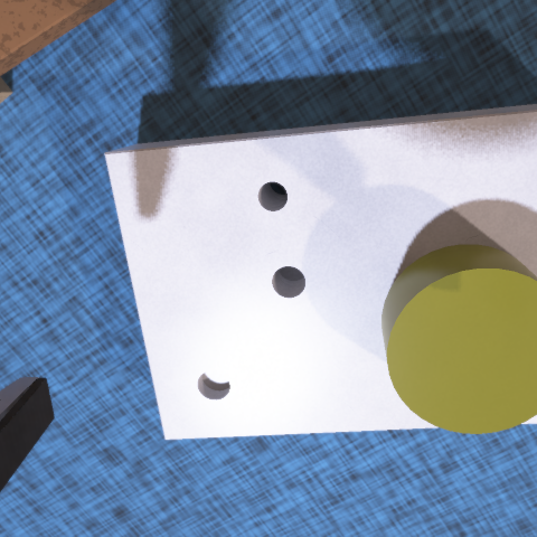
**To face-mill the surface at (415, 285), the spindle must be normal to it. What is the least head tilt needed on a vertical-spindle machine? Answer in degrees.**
90 degrees

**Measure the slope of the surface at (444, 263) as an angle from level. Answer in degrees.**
90 degrees

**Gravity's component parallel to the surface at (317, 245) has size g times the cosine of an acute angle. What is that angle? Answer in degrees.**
90 degrees

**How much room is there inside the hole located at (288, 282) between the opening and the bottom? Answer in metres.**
0.015 m

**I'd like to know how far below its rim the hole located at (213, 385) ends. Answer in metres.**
0.006 m

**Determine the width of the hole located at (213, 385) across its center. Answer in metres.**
0.010 m

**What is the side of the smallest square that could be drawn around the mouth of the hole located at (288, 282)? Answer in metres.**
0.010 m

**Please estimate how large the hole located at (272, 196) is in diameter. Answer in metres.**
0.008 m

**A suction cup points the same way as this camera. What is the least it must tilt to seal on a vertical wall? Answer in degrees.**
70 degrees

